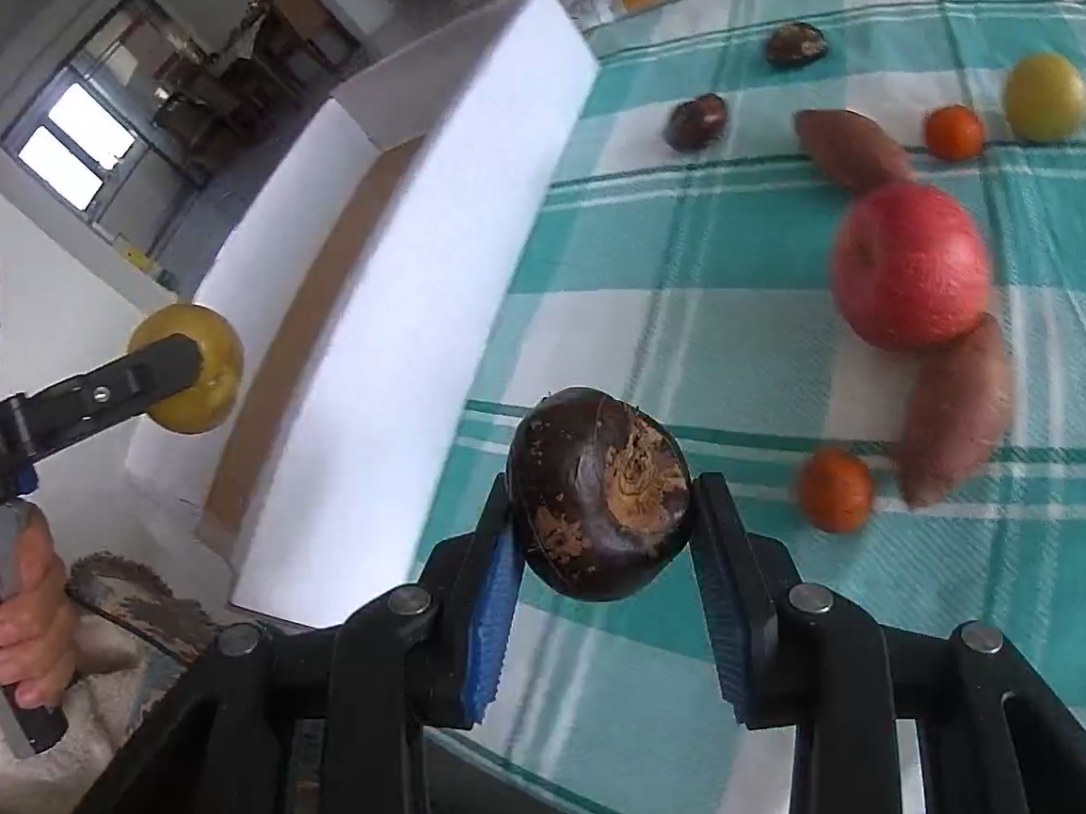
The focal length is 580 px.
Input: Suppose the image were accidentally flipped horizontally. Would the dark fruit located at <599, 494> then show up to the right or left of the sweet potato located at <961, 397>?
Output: right
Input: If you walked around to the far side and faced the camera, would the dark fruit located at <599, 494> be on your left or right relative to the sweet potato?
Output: right
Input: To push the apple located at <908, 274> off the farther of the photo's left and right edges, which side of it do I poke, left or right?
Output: right
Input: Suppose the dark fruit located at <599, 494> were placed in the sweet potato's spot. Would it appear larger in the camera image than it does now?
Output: no
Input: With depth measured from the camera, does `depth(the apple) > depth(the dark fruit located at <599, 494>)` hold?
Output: yes
